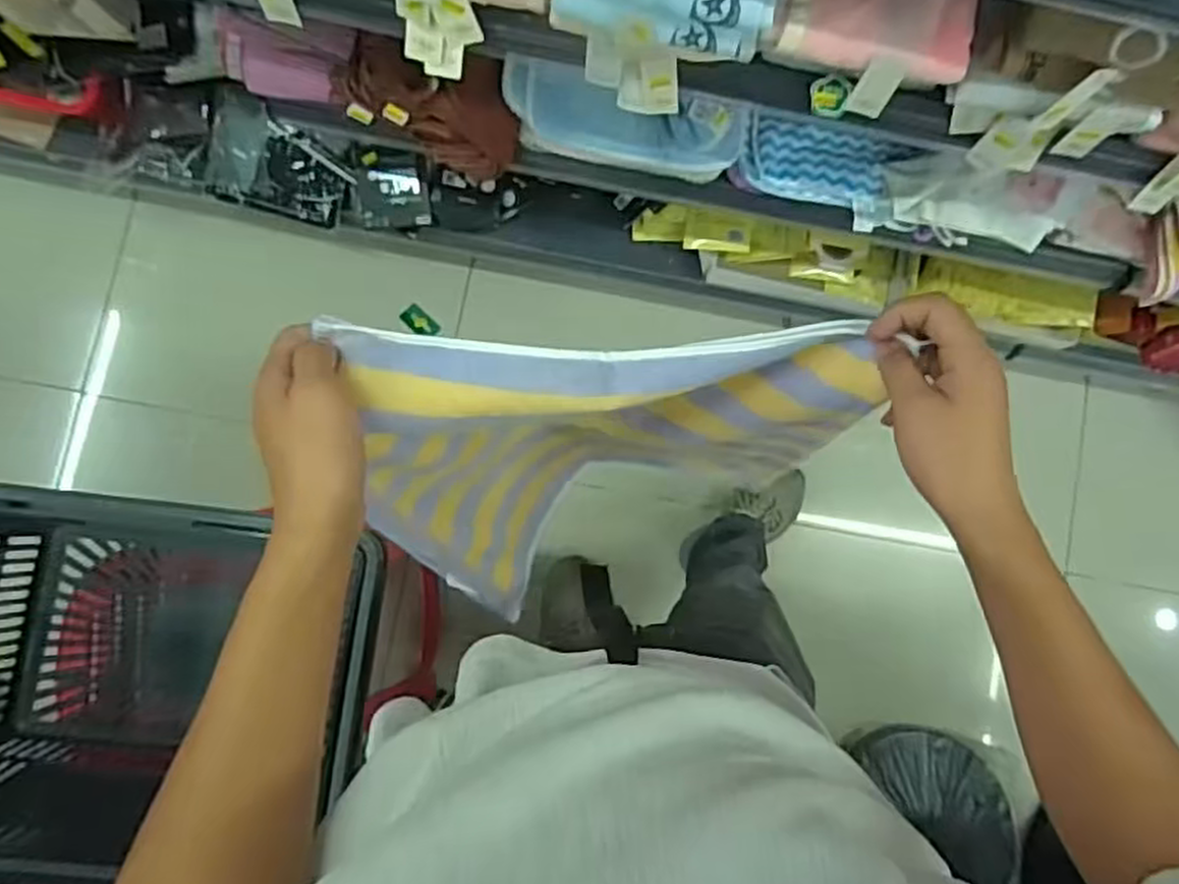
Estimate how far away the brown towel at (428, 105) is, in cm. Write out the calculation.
Edges: (342, 78), (520, 135)
Actual size ≈ 23.8 cm
Size in the image = √((520 − 342)² + (135 − 78)²) = 187 px
Focal length ≈ 780 px
Depth = focal length × actual size / size in the image = 780 × 23.8 / 187 = 99.3 cm
